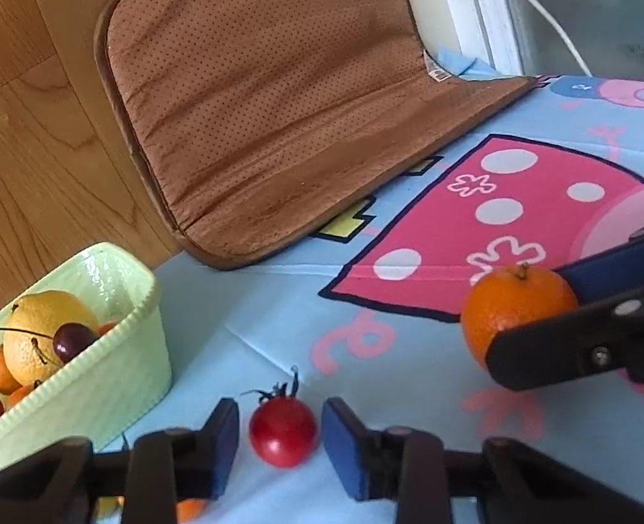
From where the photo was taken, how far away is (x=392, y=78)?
517 mm

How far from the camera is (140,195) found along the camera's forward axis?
39.8 centimetres

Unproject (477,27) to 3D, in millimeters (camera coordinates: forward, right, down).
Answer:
(576, 222, -332)

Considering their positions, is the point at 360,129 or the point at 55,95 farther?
the point at 360,129

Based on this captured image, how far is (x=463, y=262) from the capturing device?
233 mm

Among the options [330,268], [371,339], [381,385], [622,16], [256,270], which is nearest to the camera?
[381,385]

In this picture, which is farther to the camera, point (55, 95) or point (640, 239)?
point (55, 95)

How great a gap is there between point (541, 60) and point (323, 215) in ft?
1.55

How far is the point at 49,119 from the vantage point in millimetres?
326

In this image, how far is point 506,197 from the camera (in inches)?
10.68

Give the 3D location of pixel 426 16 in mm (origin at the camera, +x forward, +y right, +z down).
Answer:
(565, 147, -334)

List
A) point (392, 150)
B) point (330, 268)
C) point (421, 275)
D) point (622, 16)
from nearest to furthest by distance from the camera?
point (421, 275)
point (330, 268)
point (392, 150)
point (622, 16)

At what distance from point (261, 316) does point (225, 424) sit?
133 millimetres

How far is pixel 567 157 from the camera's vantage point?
0.29 metres

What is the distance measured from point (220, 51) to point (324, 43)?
0.391 ft

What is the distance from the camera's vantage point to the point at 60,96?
326mm

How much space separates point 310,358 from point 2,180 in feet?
0.97

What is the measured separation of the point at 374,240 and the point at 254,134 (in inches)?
8.10

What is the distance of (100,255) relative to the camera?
0.31 m

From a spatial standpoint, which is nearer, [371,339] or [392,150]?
[371,339]

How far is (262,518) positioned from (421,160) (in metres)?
0.28

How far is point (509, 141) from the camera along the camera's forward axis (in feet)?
1.10

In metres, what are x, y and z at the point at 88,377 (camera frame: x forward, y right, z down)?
(0.181, -0.101, 0.049)
